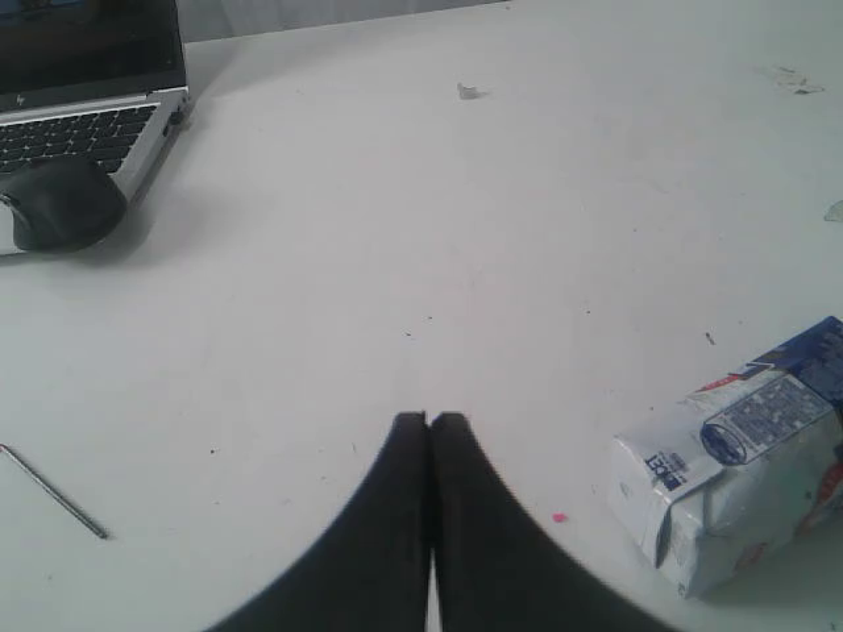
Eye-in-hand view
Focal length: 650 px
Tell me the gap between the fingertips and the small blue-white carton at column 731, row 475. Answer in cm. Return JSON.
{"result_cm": 11.5}
